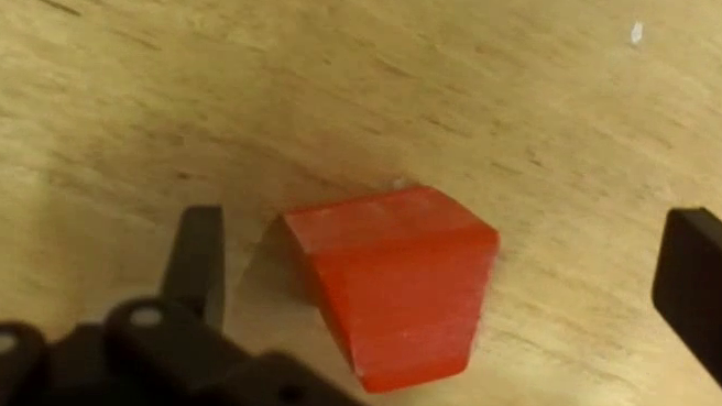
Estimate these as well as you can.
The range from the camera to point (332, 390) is 9.2cm.
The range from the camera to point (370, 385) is 17.5cm.
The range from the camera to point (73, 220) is 18.8cm.
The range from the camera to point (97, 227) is 19.0cm.
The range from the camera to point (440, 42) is 20.2cm.
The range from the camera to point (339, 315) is 17.1cm.
